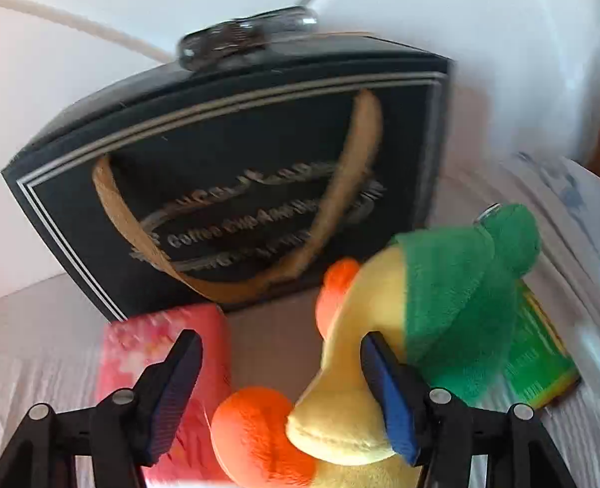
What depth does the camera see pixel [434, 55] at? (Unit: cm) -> 15.3 centimetres
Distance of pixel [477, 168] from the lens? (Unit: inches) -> 14.5 inches
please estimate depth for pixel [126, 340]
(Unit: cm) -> 16.8 centimetres
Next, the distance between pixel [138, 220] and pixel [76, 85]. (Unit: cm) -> 16.2 centimetres
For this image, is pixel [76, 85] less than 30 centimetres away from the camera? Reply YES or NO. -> YES
